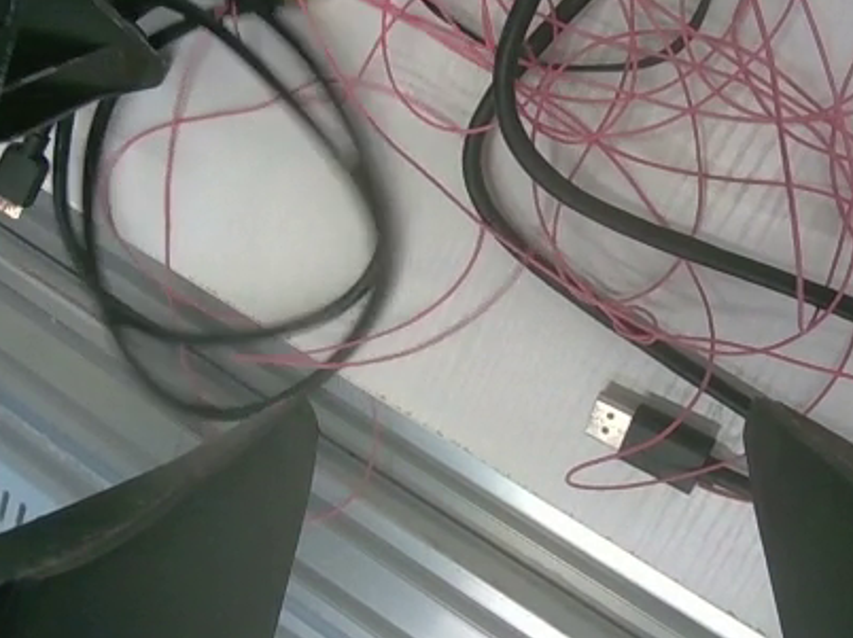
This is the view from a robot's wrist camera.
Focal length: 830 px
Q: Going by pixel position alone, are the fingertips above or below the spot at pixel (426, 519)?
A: Above.
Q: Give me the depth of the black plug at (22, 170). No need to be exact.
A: 12 inches.
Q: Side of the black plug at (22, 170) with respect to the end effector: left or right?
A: Left.
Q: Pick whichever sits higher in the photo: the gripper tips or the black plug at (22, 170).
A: The black plug at (22, 170).
